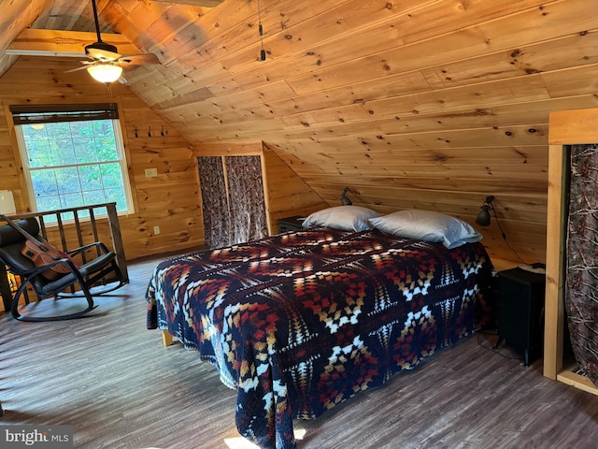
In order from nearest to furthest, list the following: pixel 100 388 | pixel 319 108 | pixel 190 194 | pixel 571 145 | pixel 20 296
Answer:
pixel 571 145 → pixel 100 388 → pixel 319 108 → pixel 20 296 → pixel 190 194

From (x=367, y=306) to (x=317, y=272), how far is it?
350mm

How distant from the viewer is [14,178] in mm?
4707

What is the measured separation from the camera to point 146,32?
3564 millimetres

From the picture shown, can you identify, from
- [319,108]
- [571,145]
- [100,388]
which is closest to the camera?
[571,145]

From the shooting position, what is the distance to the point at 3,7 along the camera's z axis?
6.13ft

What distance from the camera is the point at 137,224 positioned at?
217 inches

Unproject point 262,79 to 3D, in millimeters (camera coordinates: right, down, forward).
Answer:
(-279, -1100, 3156)

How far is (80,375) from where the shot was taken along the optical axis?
2764mm

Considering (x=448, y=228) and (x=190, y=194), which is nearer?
(x=448, y=228)

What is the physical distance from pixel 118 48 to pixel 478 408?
4.01 m

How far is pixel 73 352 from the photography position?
3096 millimetres

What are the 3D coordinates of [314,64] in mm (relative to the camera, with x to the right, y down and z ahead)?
(98, -1014, 2639)

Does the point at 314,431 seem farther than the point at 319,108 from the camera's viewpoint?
No

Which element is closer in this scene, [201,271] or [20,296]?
[201,271]

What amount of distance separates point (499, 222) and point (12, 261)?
160 inches

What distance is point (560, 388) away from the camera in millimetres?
2299

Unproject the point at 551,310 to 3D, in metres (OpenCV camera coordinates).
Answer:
(1.40, 0.47, 2.31)

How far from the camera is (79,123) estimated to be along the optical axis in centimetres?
505

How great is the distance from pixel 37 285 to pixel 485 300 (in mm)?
3686

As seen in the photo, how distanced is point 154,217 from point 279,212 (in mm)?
1954

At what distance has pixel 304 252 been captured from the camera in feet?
9.69

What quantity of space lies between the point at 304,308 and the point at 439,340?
110cm
